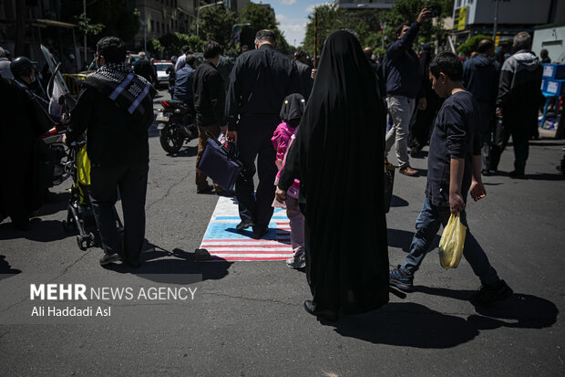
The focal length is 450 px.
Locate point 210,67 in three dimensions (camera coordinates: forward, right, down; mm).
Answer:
(6312, -1021, -1708)

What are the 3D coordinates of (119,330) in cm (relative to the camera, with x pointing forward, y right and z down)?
(318, -115, 101)

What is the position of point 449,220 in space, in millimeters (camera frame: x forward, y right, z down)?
(3316, 1238, 236)

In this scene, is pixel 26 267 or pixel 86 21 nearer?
pixel 26 267

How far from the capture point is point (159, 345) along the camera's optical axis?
3002mm

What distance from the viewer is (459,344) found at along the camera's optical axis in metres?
3.04

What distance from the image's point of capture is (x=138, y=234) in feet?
13.6

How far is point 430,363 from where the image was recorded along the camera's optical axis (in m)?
2.83

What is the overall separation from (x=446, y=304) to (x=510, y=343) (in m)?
0.61

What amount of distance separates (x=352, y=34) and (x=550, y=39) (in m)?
17.1

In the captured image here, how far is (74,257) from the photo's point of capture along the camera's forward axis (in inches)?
175

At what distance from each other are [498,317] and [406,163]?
471 cm

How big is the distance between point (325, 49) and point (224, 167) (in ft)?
7.62

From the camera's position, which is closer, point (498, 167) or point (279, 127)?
point (279, 127)

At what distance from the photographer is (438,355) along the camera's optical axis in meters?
2.91

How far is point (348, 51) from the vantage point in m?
2.88

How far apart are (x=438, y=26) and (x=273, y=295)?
6150 cm

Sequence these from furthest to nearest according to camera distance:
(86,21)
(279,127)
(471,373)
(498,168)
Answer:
(86,21) > (498,168) > (279,127) > (471,373)

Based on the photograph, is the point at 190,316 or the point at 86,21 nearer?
the point at 190,316

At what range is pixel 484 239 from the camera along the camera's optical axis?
503 centimetres

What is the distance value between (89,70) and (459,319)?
17.8 m

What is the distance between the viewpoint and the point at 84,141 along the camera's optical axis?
4.59 metres

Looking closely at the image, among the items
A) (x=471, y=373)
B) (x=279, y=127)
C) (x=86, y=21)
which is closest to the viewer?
(x=471, y=373)
